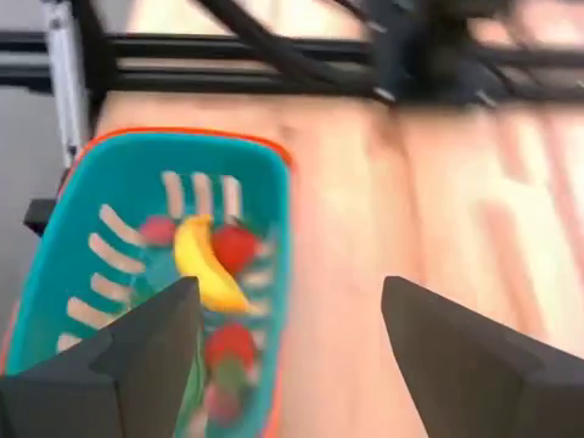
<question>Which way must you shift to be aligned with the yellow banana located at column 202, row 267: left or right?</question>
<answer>Left</answer>
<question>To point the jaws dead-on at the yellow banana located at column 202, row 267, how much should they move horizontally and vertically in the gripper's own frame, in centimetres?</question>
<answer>Left: 5.6 centimetres, down: 8.7 centimetres</answer>
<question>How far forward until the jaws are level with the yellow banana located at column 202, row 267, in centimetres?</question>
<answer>Approx. 18.2 centimetres</answer>
